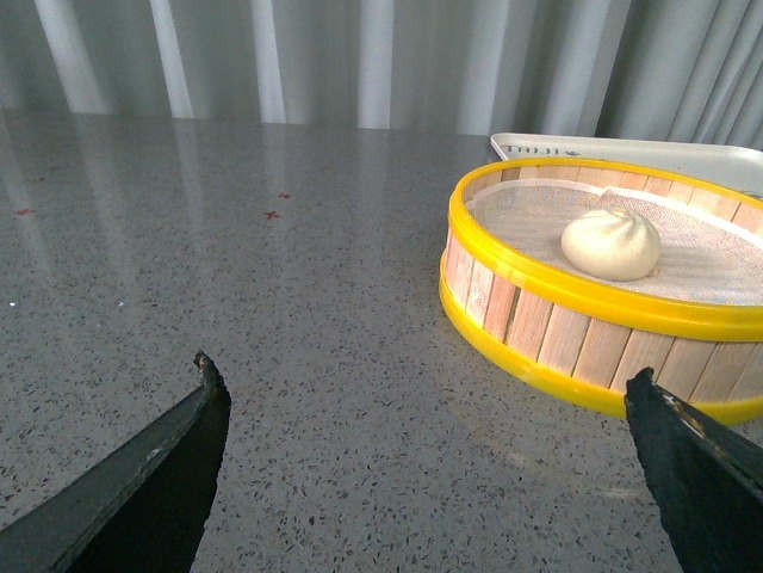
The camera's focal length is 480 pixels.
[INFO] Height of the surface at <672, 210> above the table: 40mm
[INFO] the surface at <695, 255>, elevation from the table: 27mm
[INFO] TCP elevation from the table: 98mm
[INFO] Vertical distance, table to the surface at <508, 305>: 38mm
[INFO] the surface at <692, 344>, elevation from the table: 48mm
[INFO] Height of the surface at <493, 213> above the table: 36mm
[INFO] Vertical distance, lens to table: 170mm
